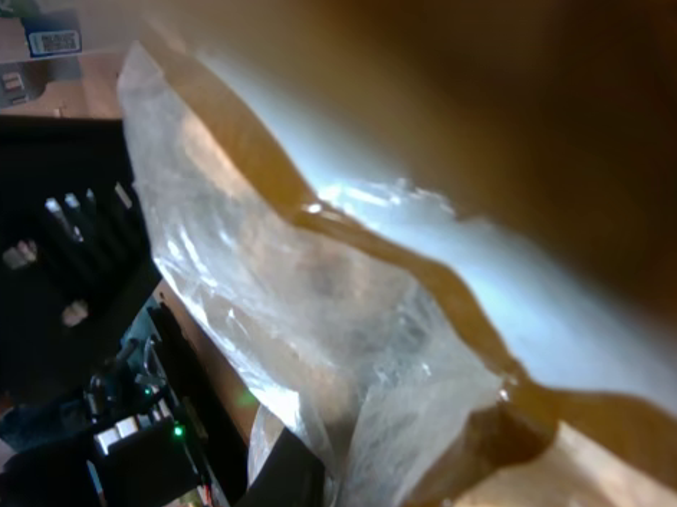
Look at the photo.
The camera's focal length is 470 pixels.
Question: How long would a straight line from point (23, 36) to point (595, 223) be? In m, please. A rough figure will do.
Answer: About 0.18 metres, straight-line.

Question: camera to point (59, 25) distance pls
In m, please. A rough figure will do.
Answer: I'd say 0.16 metres.

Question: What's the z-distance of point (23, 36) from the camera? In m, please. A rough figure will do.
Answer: Estimated at 0.16 metres.

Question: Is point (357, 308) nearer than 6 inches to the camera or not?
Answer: yes

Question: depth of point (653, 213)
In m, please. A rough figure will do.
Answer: Point (653, 213) sits about 0.06 metres away.

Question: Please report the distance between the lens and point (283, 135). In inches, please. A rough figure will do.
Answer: It's 4 inches away.

